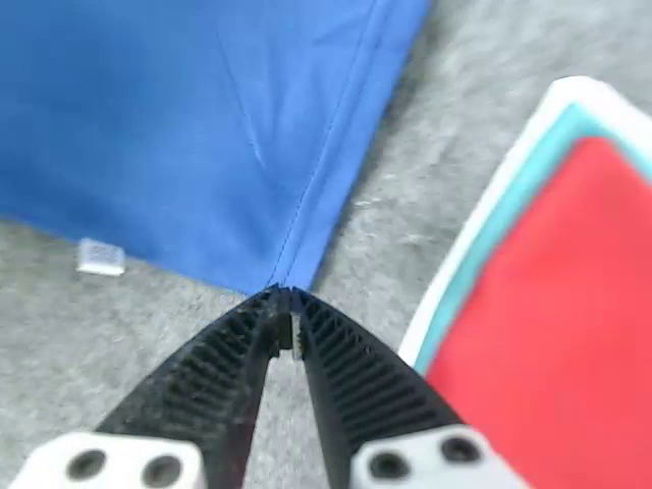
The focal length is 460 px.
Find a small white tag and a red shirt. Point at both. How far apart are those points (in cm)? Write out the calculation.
Small white tag: at (100, 258), depth ≈ 19.1 cm
Red shirt: at (550, 307), depth ≈ 16.8 cm
Difference across the image ≈ 17.4 cm
Depth difference = 19.1 - 16.8 = 2.3 cm
Straight-line distance = √(difference across the image² + depth difference²) = √(17.4² + 2.3²) = 17.6 cm
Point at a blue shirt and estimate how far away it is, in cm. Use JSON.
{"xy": [184, 133], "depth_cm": 18.0}
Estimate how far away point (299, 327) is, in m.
0.123
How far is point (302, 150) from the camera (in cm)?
18.3
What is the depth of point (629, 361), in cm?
17.5
